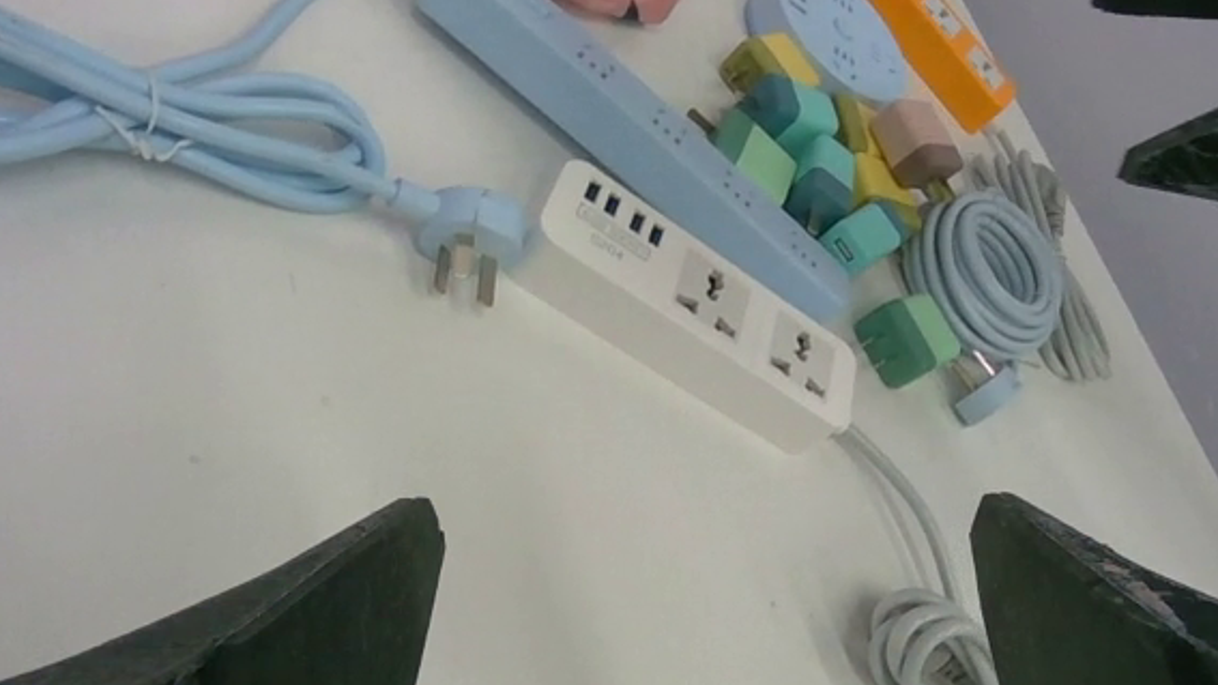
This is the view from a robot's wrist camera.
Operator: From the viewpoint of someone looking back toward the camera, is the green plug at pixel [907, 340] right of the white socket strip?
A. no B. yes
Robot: A.
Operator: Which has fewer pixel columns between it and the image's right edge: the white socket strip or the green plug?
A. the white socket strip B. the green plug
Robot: B.
